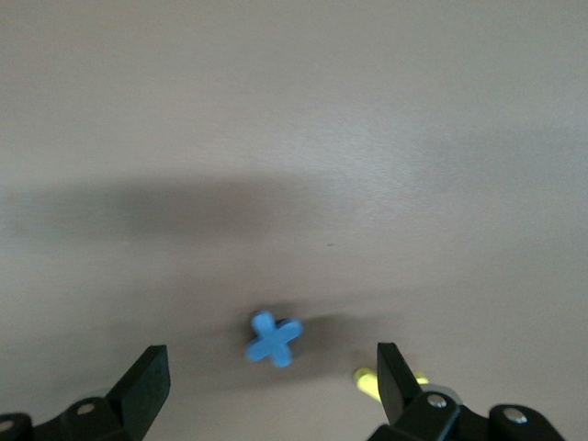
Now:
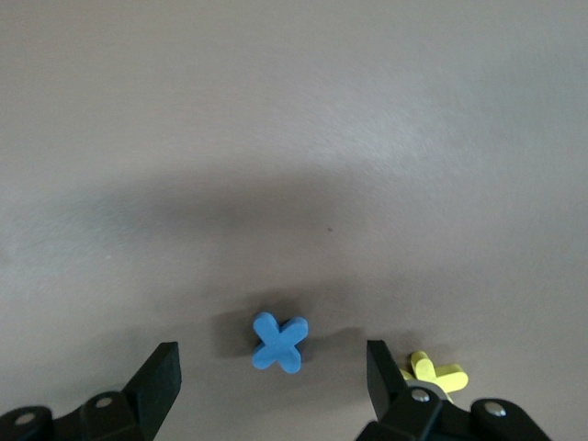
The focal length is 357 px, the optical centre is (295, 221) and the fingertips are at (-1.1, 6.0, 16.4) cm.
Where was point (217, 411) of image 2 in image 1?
[206, 396]
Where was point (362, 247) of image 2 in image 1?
[356, 263]
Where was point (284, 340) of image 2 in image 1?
[278, 337]
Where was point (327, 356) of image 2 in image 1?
[314, 353]
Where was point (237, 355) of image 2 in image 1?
[232, 346]
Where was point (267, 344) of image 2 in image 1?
[262, 339]
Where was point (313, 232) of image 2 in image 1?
[316, 246]
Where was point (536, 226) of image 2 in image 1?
[495, 263]
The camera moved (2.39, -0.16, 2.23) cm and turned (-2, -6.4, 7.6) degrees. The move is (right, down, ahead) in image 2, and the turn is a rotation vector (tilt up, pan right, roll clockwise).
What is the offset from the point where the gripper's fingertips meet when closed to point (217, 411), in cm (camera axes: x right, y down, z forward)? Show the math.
Match in image 1: (206, 396)
Lens distortion: small
With the camera's turn undone = (206, 396) rotated by (2, 6.4, -7.6) degrees = (270, 385)
Parallax in x = 270 - 217 = 53 px
Pixels from centre = 270 - 295 = -25 px
Depth = (focal length × move right - pixels from centre × move ahead) / parallax = (357 × 2.39 - (-25) × 2.23) / 53 = (853.23 - (-55.75)) / 53 = 908.98 / 53 = 17.2 cm
Right of the camera = (x - centre x) × depth / focal length = (217 - 295) × 17.2 / 357 = -3.8 cm
Down from the camera = (y - centre y) × depth / focal length = (411 - 221) × 17.2 / 357 = 9.2 cm
Offset = (right, down, depth) - fingertips = (-3.8, 9.2, 17.2) - (-1.1, 6.0, 16.4) = (-2.7, 3.2, 0.8) cm
Between the fingers? no
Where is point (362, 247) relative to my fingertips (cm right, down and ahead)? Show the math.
Match in image 1: (356, 263)
Lens distortion: small
With the camera's turn undone = (356, 263) rotated by (2, 6.4, -7.6) degrees = (402, 240)
Parallax in x = 402 - 362 = 40 px
Pixels from centre = 402 - 295 = 107 px
Depth = (focal length × move right - pixels from centre × move ahead) / parallax = (357 × 2.39 - 107 × 2.23) / 40 = (853.23 - 238.61) / 40 = 614.62 / 40 = 15.4 cm
Right of the camera = (x - centre x) × depth / focal length = (362 - 295) × 15.4 / 357 = 2.9 cm
Down from the camera = (y - centre y) × depth / focal length = (247 - 221) × 15.4 / 357 = 1.1 cm
Offset = (right, down, depth) - fingertips = (2.9, 1.1, 15.4) - (-1.1, 6.0, 16.4) = (4.0, -4.9, -1.0) cm
Between the fingers? no
